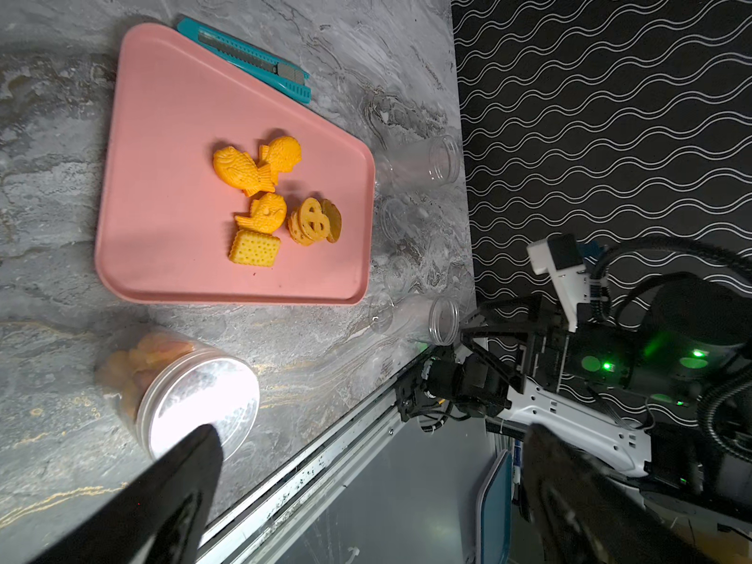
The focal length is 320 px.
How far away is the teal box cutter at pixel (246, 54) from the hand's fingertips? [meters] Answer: 0.364
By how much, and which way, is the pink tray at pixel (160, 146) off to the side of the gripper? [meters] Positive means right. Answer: -0.183
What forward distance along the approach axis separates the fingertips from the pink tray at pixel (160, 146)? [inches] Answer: 8.8
